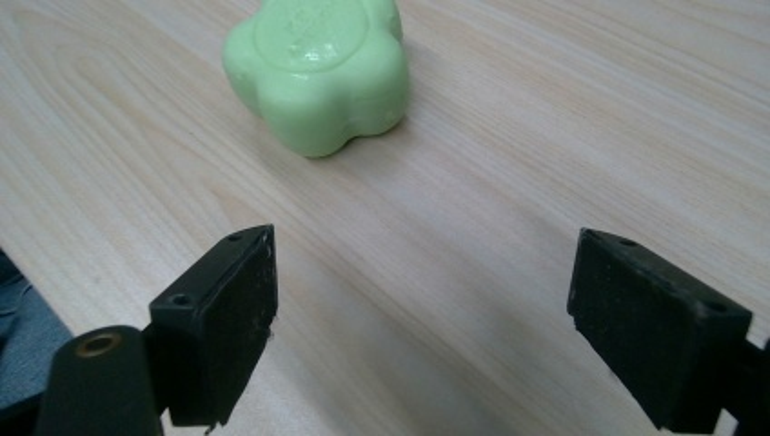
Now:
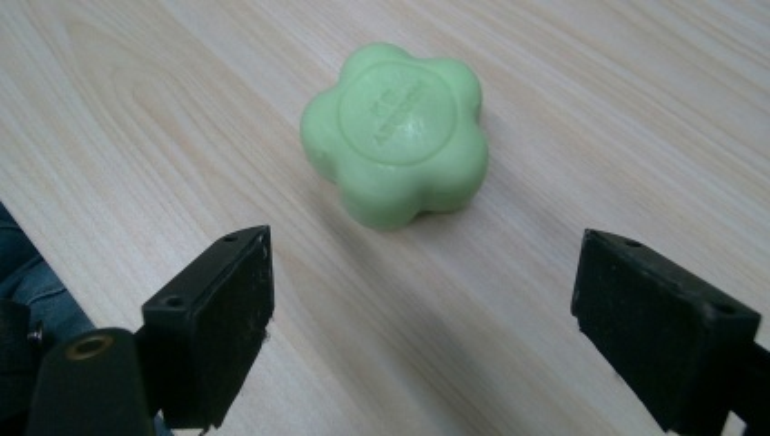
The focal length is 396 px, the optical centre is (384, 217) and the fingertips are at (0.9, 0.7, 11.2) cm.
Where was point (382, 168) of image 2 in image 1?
[296, 76]
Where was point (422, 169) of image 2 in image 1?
[336, 74]
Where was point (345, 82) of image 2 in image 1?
[262, 10]
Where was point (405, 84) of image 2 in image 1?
[319, 4]
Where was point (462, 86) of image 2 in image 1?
[374, 0]
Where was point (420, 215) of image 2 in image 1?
[352, 141]
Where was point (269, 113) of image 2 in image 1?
[207, 69]
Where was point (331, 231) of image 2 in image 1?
[268, 169]
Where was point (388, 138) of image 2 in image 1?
[302, 50]
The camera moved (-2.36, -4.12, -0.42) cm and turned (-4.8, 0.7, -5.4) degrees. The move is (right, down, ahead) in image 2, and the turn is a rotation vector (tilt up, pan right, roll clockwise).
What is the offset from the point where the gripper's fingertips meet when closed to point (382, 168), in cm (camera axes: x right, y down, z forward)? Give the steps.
Match in image 1: (296, 76)
Lens distortion: small
With the camera's turn undone = (296, 76) rotated by (4.8, -0.7, 5.4) degrees = (304, 29)
Shift in y = 29 - 168 = -139 px
Pixels from centre = 29 - 217 = -188 px
Depth = (focal length * move down - pixels from centre * move ahead) / shift = (396 * (-4.12) - (-188) * (-0.42)) / (-139) = (-1631.52 - 78.96) / (-139) = -1710.48 / (-139) = 12.3 cm
Right of the camera = (x - centre x) * depth / focal length = (382 - 384) * 12.3 / 396 = -0.1 cm
Down from the camera = (y - centre y) * depth / focal length = (168 - 217) * 12.3 / 396 = -1.5 cm
Offset = (right, down, depth) - fingertips = (-0.1, -1.5, 12.3) - (0.9, 0.7, 11.2) = (-1.0, -2.2, 1.1) cm
Between the fingers? no
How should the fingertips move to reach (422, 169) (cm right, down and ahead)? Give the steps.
Match in image 1: (336, 74)
Lens distortion: small
With the camera's turn undone = (336, 74) rotated by (4.8, -0.7, 5.4) degrees = (345, 31)
Shift in y = 31 - 169 = -138 px
Pixels from centre = 31 - 217 = -186 px
Depth = (focal length * move down - pixels from centre * move ahead) / shift = (396 * (-4.12) - (-186) * (-0.42)) / (-138) = (-1631.52 - 78.12) / (-138) = -1709.64 / (-138) = 12.4 cm
Right of the camera = (x - centre x) * depth / focal length = (422 - 384) * 12.4 / 396 = 1.2 cm
Down from the camera = (y - centre y) * depth / focal length = (169 - 217) * 12.4 / 396 = -1.5 cm
Offset = (right, down, depth) - fingertips = (1.2, -1.5, 12.4) - (0.9, 0.7, 11.2) = (0.3, -2.2, 1.2) cm
Between the fingers? no
